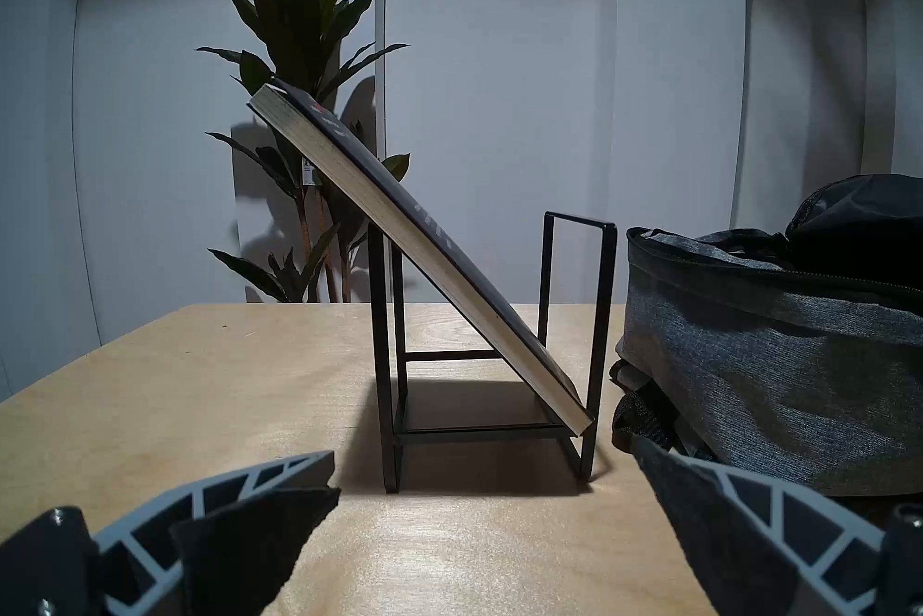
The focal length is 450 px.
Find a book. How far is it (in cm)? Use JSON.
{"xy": [288, 108], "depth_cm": 16.6}
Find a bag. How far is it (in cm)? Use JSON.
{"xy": [897, 344], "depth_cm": 17.8}
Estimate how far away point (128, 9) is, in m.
1.34
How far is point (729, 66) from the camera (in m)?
1.47
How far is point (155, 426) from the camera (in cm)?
28.9
